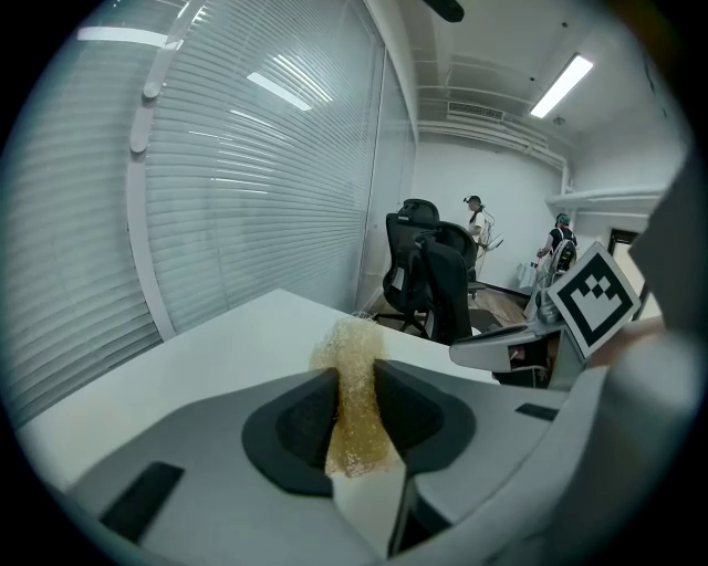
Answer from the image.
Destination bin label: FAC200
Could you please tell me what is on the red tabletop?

The tabletop is white, not red.

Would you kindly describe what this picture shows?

A gripper holds a yellowish, porous, sponge-like item near a white table in an office-like room, with black chairs and two people in the background.

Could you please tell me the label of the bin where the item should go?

FAC200

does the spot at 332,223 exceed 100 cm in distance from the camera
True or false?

False.

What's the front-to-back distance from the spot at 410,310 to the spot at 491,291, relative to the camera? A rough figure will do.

Around 150 cm deeper.

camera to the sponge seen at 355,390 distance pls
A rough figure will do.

About 10 cm.

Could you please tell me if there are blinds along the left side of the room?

Yes, there are.

